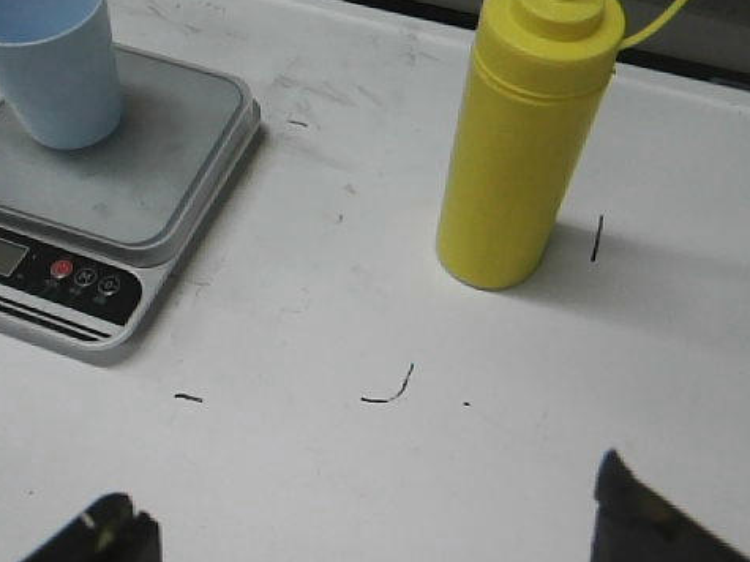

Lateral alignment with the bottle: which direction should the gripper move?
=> right
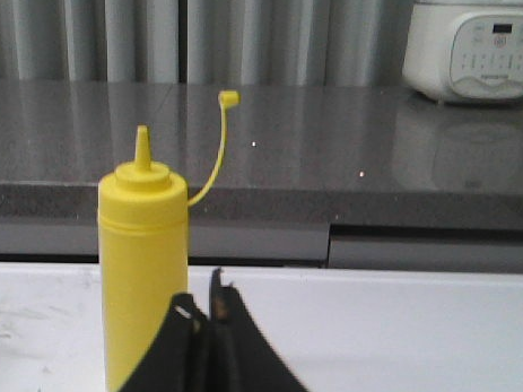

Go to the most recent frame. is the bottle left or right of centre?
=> left
